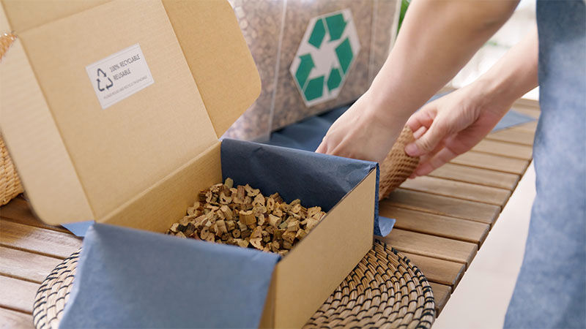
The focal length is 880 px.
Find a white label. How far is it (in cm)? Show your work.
Location: (119, 75)
Edge pixels: (94, 90), (146, 61)
Apparent size = sqrt((146 - 94)**2 + (90 - 61)**2) = 60 px
Physical size ~ 7.5 cm
Distance = focal length * physical size / apparent size = 880 * 7.5 / 60 = 110.0 cm
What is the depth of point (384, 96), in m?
1.151
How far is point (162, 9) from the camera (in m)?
1.174
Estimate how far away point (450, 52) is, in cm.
104.2
